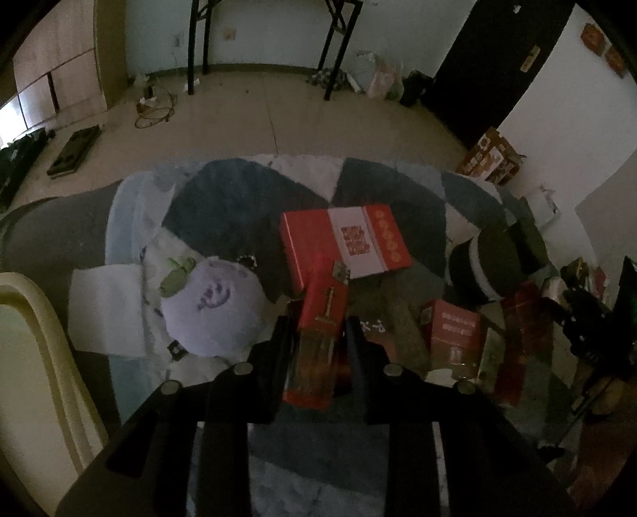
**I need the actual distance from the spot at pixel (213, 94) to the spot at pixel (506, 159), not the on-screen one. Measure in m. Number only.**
1.638

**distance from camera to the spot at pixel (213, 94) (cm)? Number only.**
109.3

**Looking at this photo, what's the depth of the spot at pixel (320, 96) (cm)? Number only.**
132.0

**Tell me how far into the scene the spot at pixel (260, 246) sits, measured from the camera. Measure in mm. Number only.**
178

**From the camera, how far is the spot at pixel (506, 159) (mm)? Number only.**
862

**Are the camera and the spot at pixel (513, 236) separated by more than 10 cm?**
Yep

